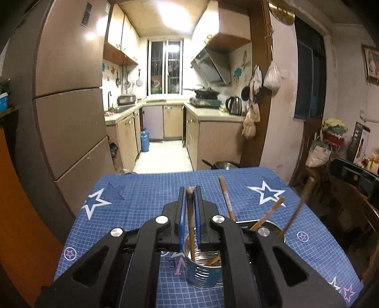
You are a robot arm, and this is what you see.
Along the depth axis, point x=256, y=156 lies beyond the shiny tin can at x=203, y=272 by 1194 millimetres.
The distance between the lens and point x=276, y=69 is 894 millimetres.
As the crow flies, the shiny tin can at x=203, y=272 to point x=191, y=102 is 2247 millimetres.
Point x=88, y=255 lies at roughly 43 millimetres from the camera.
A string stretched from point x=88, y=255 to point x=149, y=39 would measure 3594 millimetres.
